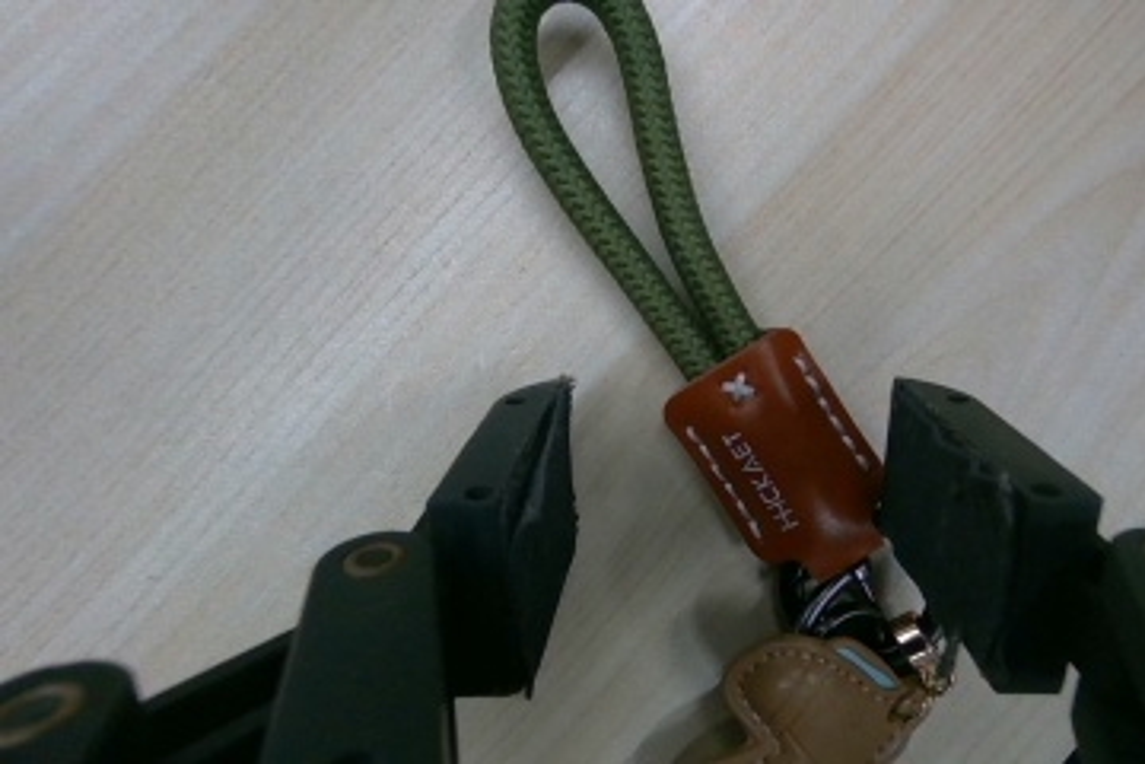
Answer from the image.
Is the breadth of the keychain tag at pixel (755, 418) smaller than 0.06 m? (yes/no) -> Yes
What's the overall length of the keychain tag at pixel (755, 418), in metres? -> Approx. 0.038 m
